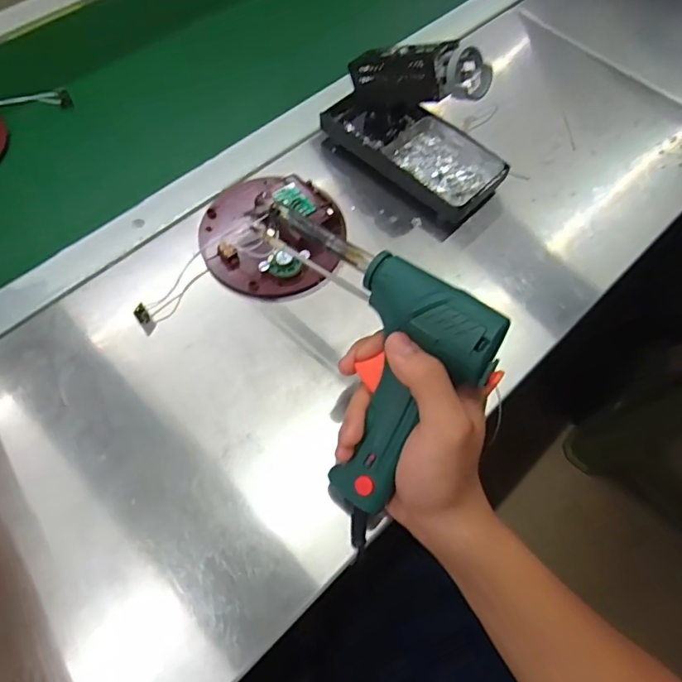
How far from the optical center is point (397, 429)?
0.298m

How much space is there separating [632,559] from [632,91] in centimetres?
104.8

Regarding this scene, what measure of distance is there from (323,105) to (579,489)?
1068mm

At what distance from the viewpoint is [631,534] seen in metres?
1.129

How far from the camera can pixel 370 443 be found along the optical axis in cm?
30.5

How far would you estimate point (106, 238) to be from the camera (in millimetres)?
433

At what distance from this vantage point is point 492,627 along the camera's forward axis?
324mm

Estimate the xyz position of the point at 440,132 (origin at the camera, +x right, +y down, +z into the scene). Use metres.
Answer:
(0.096, -0.201, 0.489)

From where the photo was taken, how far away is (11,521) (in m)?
0.421

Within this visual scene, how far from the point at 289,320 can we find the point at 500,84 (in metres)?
0.327

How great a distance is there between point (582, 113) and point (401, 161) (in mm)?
201

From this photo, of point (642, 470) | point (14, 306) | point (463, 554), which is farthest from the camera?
point (642, 470)

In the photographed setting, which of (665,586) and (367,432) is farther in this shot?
(665,586)

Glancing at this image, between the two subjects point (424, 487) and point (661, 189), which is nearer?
point (424, 487)

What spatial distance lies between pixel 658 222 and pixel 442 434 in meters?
0.370

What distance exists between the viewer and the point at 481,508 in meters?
0.302

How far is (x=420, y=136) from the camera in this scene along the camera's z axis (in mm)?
484

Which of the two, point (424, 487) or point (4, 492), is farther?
point (4, 492)

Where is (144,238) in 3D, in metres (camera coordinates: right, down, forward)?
(-0.170, -0.088, 0.438)

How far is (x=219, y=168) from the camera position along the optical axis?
0.468 m

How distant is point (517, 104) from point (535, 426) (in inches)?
33.14

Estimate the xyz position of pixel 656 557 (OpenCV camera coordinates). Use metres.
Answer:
(0.693, 0.475, 1.113)

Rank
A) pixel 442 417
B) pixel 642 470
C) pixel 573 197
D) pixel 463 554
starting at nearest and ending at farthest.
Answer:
1. pixel 442 417
2. pixel 463 554
3. pixel 573 197
4. pixel 642 470
